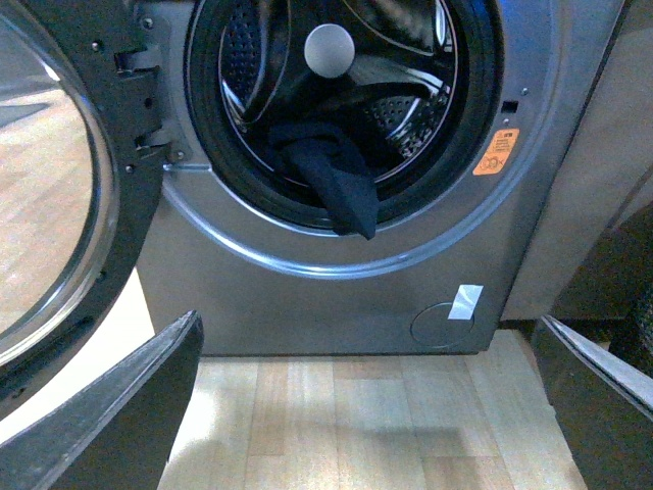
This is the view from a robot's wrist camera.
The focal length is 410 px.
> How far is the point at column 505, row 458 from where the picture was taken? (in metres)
Depth: 0.640 m.
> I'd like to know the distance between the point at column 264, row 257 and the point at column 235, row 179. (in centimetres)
About 12.9 cm, straight-line.
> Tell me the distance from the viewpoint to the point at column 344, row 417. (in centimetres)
68.7 cm.
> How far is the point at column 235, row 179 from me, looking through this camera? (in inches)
Roughly 22.0 in.
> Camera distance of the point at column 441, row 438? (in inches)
26.1 in.
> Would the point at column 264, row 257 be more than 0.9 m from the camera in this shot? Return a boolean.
false
